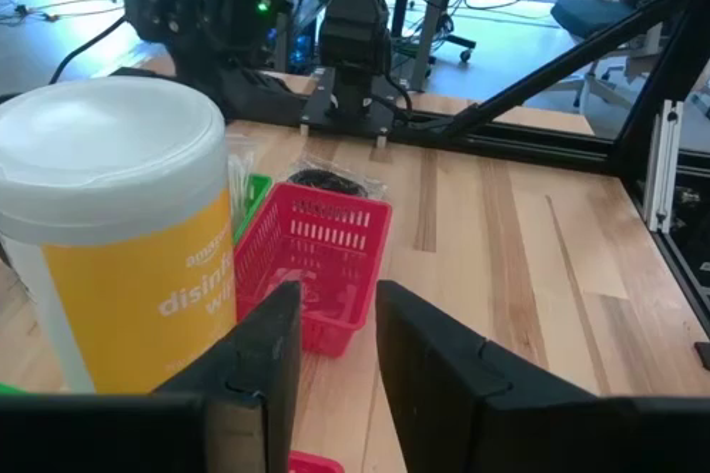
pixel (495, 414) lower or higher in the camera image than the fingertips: lower
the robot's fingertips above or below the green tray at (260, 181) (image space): below
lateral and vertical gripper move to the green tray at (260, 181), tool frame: 5 centimeters to the left / 6 centimeters down
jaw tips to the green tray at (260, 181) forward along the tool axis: 34 centimeters
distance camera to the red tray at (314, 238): 47 centimeters
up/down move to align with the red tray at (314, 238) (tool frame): 12 centimeters down
